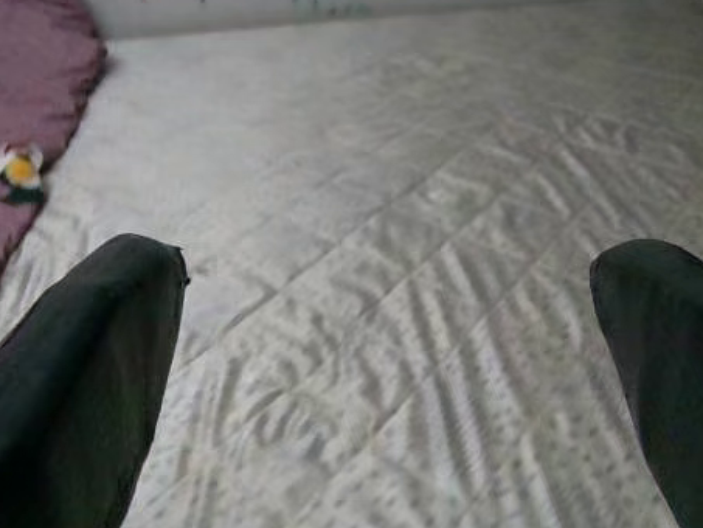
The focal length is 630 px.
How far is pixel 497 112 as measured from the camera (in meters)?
0.96

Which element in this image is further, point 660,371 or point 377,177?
point 377,177

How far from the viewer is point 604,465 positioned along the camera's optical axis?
20.48 inches

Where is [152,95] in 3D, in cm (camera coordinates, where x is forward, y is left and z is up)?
(105.9, 34.0, 28.7)

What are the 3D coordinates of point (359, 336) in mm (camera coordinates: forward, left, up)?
(636, -7, -71)

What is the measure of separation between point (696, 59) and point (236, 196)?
2.677 feet

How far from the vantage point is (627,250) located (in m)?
0.10

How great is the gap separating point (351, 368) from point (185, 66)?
77.8 cm

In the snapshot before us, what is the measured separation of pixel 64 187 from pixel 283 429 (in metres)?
0.52

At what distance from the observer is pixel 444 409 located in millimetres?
566

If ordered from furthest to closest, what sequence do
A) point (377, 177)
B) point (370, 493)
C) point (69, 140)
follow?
1. point (69, 140)
2. point (377, 177)
3. point (370, 493)

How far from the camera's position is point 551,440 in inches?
21.22

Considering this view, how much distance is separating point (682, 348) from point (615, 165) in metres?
0.83

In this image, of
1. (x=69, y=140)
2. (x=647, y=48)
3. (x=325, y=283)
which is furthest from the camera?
(x=647, y=48)

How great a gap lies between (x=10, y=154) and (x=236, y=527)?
2.052 ft

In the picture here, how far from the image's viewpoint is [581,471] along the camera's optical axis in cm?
51.6

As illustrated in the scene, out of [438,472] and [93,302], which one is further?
[438,472]

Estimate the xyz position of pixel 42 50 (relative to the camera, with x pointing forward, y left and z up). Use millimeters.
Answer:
(1073, 540, 372)

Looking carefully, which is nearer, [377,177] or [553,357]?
[553,357]

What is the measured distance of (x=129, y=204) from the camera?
0.82m

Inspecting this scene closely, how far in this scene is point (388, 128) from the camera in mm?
941

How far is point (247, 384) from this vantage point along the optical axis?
0.60 metres

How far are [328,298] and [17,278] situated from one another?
1.194 ft
